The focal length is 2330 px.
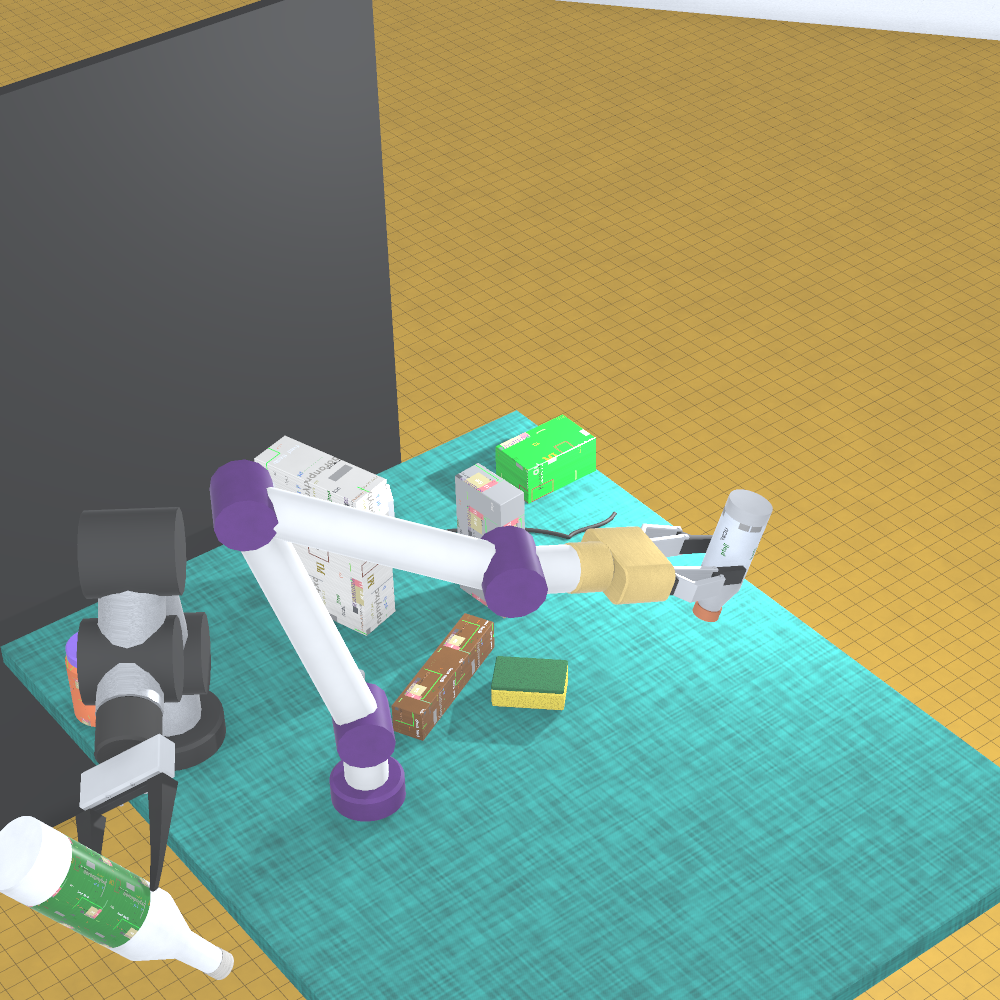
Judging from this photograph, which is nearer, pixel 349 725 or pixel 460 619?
pixel 349 725

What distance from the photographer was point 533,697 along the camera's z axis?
108.39 inches

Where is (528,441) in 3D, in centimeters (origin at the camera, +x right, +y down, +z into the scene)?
(3.8, -7.8, 309.9)

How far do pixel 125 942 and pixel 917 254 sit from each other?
2.954 meters

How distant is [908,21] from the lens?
5593 millimetres

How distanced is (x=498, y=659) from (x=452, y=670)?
0.062 meters

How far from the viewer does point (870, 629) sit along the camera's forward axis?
3872mm

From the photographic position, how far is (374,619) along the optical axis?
9.446 feet

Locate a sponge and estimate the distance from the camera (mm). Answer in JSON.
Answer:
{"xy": [529, 683], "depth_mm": 2753}

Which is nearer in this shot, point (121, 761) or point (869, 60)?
point (121, 761)

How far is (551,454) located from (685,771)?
1.852 feet

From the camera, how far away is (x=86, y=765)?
11.596 ft

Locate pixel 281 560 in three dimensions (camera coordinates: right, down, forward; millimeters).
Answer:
(-225, 62, 2402)

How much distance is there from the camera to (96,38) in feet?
18.672

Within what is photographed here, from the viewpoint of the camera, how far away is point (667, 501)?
13.657 feet

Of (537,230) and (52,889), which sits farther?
(537,230)

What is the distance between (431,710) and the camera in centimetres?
272.5

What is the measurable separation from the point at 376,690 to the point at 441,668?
0.606ft
